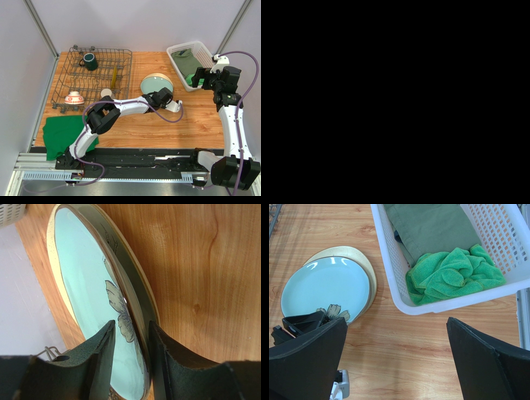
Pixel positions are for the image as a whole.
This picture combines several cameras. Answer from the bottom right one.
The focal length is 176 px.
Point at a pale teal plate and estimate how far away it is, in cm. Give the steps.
Pixel: (326, 287)
Endpoints: (286, 284), (369, 291)
Span in the image = √((369 - 286)² + (291 - 284)²) = 83 px
Real span ≈ 19.7 cm
Distance = focal length · real span / span in the image = 176 · 19.7 / 83 = 41.8 cm
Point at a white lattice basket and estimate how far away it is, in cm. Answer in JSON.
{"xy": [527, 265], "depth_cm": 30.9}
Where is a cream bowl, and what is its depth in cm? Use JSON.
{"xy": [366, 265], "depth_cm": 41.7}
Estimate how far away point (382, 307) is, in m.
0.409
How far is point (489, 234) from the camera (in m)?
0.389
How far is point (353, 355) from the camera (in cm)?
38.8
